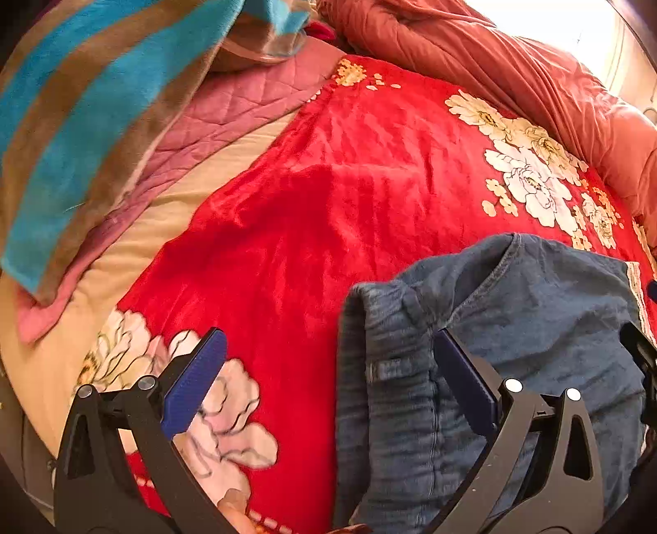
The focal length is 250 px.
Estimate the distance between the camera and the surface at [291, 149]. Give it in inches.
8.8
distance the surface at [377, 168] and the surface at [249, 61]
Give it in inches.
8.7
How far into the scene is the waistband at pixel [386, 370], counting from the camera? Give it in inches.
4.4
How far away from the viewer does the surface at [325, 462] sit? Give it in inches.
3.8
